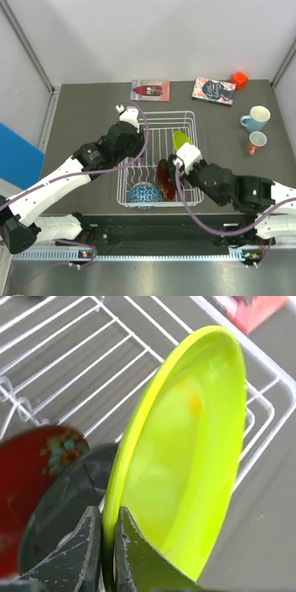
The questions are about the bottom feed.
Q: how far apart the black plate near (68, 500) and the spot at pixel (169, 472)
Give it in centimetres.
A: 11.0 centimetres.
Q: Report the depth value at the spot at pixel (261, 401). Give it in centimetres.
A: 55.5 centimetres.
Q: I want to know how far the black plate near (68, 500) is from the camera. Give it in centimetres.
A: 27.8 centimetres.
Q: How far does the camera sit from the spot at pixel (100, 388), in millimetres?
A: 461 millimetres.
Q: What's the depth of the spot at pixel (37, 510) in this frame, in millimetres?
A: 254 millimetres.
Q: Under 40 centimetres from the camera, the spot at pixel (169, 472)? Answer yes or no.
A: Yes.
